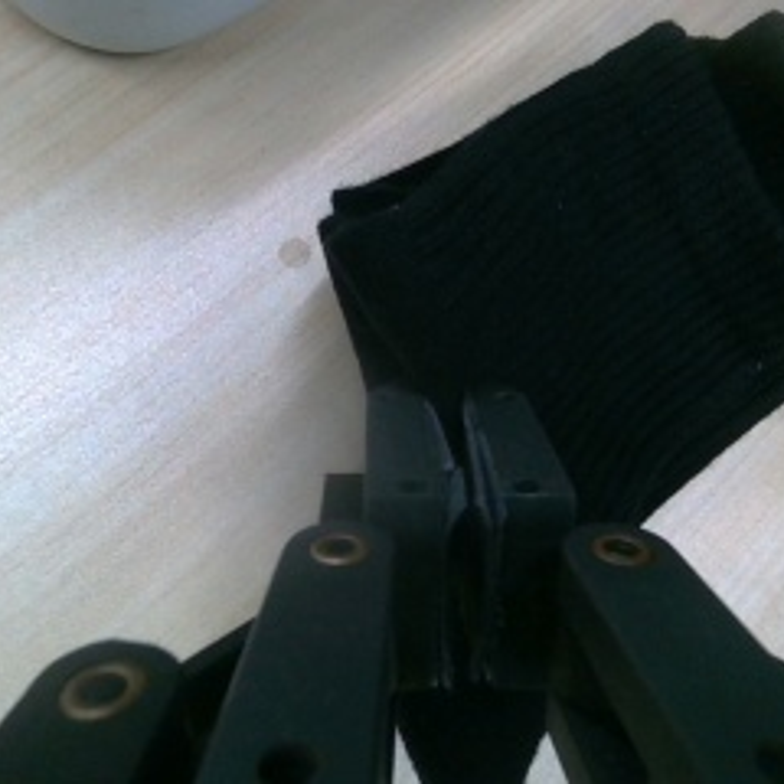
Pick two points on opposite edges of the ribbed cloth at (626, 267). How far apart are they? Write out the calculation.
Actual size ≈ 6.9 cm
Edge pixels: (537, 96), (721, 449)
Size in pixels = sqrt((721 - 537)^2 + (449 - 96)^2) = 398 px
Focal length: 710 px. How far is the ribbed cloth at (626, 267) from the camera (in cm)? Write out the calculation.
Distance from the camera = focal length * actual size / size in pixels = 710 * 6.9 / 398 = 12.3 cm
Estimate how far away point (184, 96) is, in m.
0.142
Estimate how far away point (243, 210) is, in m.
0.142
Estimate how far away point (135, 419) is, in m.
0.132
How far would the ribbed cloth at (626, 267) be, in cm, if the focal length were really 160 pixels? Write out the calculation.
Distance from the camera = focal length * actual size / size in pixels = 160 * 6.9 / 398 = 2.8 cm
